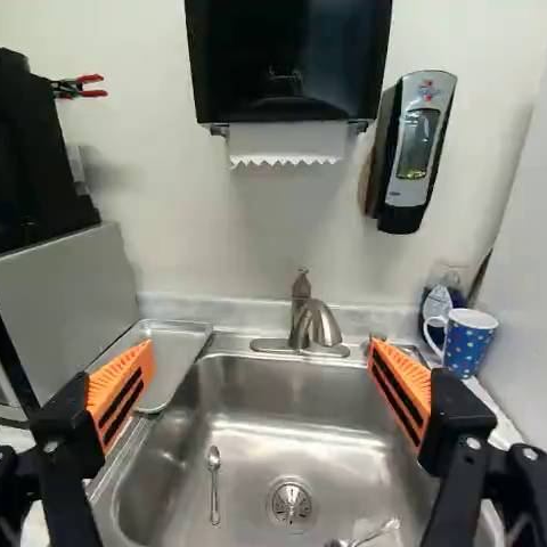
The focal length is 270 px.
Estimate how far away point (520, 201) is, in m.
0.53
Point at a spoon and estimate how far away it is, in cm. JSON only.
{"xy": [214, 484], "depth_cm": 61.4}
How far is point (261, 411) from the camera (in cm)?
73.2
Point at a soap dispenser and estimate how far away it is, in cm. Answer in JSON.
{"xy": [415, 148], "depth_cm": 51.7}
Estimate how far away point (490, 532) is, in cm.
35.0
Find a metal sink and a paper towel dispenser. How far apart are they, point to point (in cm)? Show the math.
Metal sink: at (271, 439), depth ≈ 70.3 cm
Paper towel dispenser: at (288, 57), depth ≈ 38.6 cm
Difference across the image ≈ 72.4 cm
Depth difference = 70.3 - 38.6 = 31.7 cm
Distance = √(difference across the image² + depth difference²) = √(72.4² + 31.7²) = 79.0 cm
